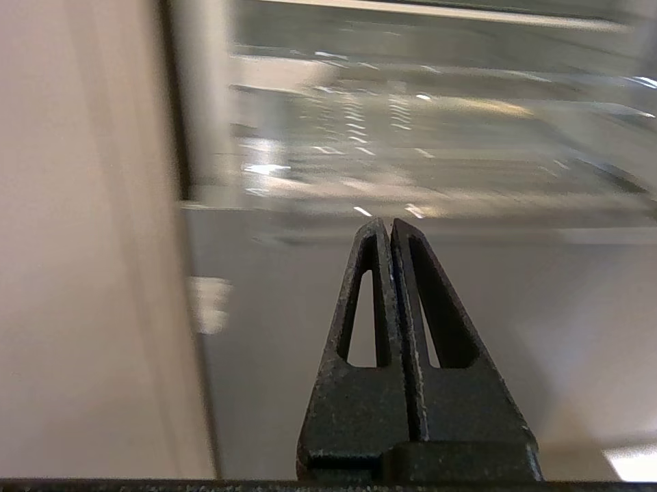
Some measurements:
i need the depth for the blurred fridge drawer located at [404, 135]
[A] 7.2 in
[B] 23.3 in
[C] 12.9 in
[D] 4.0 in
B
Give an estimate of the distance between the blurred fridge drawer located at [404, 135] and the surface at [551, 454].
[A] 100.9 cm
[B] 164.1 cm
A
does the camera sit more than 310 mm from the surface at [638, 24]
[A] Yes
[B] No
A
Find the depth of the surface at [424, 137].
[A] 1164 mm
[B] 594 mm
B
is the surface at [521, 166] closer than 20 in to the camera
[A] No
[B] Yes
A
